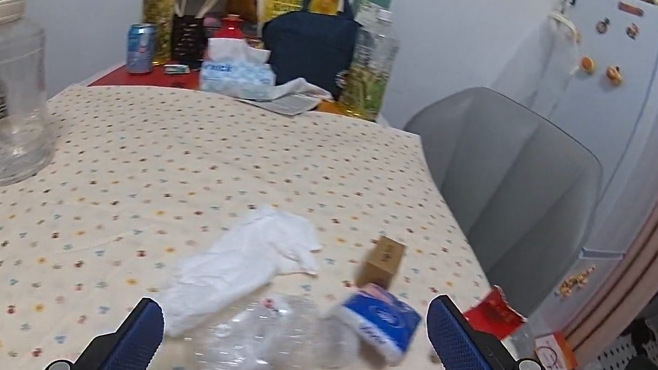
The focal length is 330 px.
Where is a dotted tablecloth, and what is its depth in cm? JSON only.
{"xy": [22, 272], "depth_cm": 20.5}
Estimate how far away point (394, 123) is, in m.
1.121
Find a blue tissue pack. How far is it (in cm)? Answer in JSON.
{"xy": [381, 326], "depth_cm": 19.7}
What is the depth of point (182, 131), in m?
0.456
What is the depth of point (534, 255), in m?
0.489
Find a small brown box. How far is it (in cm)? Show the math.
Location: (381, 262)
Edge pixels: (364, 258), (397, 272)
Size in pixels = √((397 − 364)² + (272 − 258)²) = 36 px
Physical size ≈ 3.0 cm
Distance = focal length × physical size ÷ size in pixels = 330 × 3.0 ÷ 36 = 27.5 cm
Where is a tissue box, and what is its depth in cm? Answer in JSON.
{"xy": [234, 71], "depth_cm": 57.8}
